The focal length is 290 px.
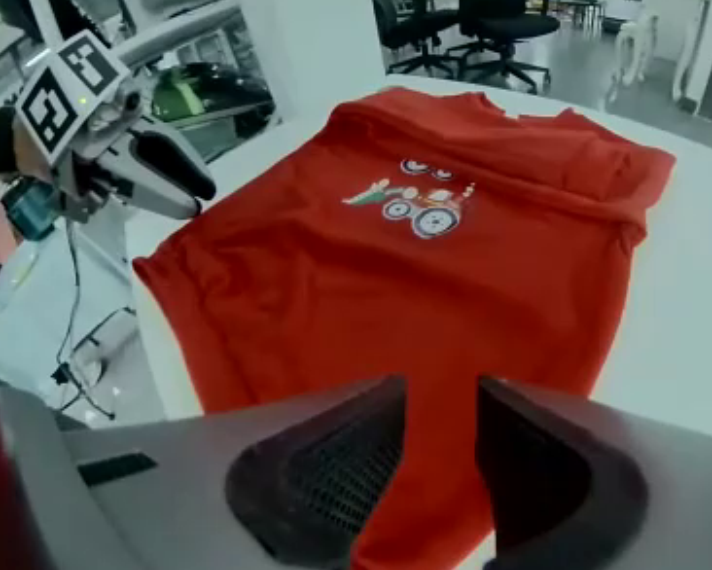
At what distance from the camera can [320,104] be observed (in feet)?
2.117

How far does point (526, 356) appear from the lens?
0.493 feet

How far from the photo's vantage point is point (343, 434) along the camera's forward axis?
79 mm

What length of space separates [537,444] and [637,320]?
0.148 meters

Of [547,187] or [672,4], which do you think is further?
[672,4]

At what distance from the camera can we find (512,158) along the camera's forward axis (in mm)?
222

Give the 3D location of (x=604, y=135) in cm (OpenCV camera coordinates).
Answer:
(28.3, -17.1, 23.0)

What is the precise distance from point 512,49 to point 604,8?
144.17 inches

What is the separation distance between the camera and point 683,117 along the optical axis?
850 millimetres

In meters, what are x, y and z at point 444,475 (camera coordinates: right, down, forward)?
(0.038, 0.097, 0.133)

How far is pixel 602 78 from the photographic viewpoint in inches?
51.56

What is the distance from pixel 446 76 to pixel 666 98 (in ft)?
5.424

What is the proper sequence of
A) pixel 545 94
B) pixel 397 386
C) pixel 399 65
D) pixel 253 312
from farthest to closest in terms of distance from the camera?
pixel 399 65 → pixel 545 94 → pixel 253 312 → pixel 397 386

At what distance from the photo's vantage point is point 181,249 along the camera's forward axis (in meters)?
0.300

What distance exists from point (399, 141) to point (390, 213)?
108 millimetres

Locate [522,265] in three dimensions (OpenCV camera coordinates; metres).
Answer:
(0.116, -0.011, 0.184)

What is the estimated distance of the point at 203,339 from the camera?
0.220 meters

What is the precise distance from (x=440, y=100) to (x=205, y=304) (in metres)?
0.406

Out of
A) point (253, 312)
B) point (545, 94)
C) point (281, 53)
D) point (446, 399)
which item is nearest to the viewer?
point (446, 399)

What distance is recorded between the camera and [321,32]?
53.1 centimetres

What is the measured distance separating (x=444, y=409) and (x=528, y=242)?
137 millimetres

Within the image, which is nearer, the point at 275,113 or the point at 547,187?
the point at 547,187

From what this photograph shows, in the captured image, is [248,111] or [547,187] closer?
[547,187]
